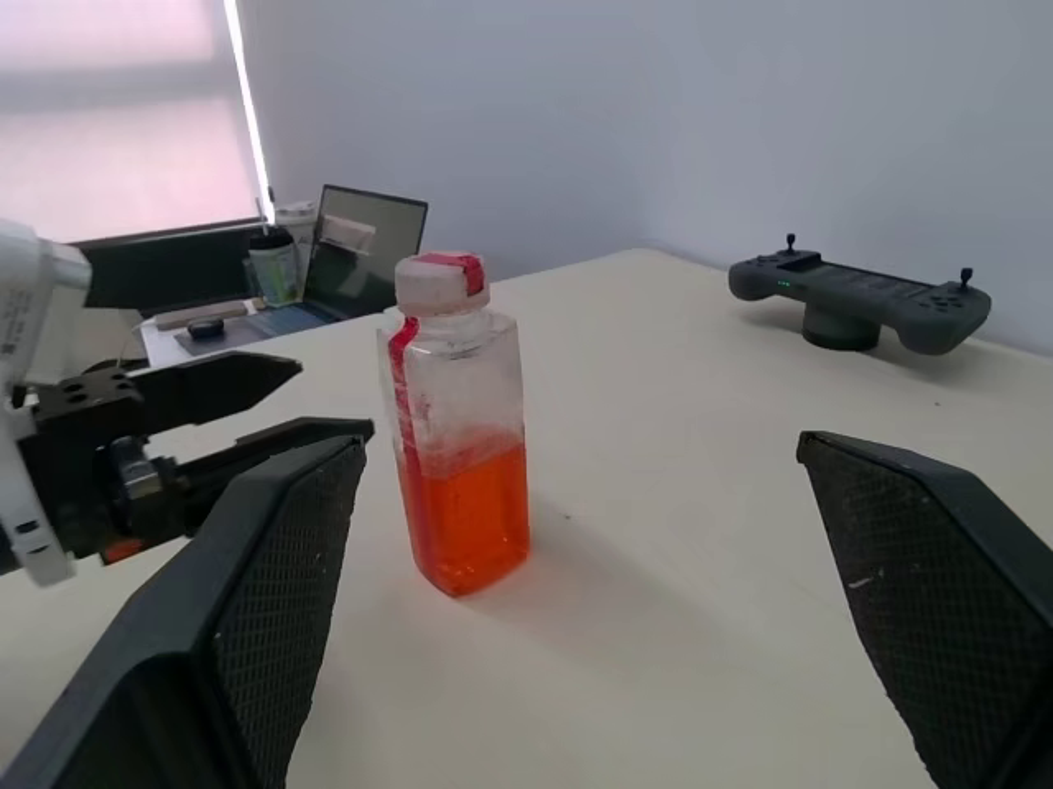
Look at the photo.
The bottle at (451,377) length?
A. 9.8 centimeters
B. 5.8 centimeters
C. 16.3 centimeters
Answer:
C. 16.3 centimeters
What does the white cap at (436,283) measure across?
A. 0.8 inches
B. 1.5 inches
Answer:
B. 1.5 inches
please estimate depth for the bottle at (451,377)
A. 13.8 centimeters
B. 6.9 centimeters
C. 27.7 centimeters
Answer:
C. 27.7 centimeters
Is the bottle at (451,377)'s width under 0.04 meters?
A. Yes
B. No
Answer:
B. No
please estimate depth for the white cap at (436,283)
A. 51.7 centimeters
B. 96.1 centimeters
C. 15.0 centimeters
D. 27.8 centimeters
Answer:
D. 27.8 centimeters
